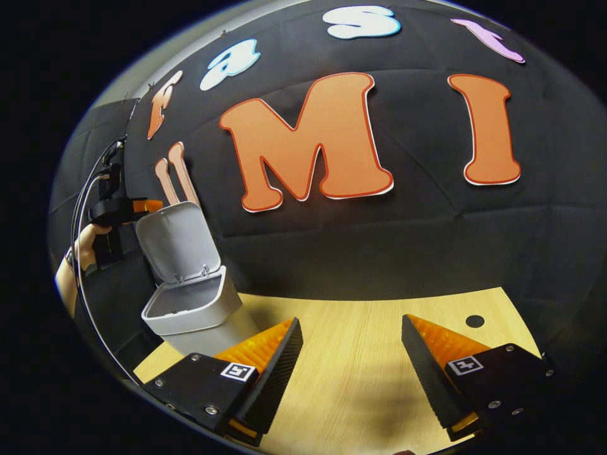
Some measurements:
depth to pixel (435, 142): 12 inches
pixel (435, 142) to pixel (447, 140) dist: 1 inch
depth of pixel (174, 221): 16 inches
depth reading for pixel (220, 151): 19 inches
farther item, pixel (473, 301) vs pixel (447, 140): pixel (473, 301)
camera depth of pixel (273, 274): 25 inches
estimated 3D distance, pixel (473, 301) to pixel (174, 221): 32 inches
